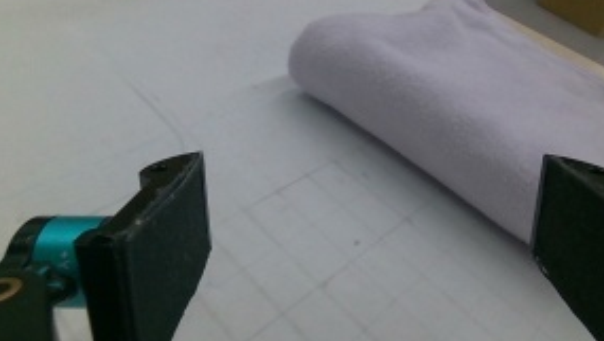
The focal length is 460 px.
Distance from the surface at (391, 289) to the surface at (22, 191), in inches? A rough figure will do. 6 inches
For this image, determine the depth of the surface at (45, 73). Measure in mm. 247 millimeters
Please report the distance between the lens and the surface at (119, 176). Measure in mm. 205 millimeters
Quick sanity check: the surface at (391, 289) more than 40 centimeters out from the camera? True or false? false
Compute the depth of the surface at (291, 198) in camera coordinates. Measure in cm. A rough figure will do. 21 centimeters
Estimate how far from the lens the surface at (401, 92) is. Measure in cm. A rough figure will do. 22 centimeters
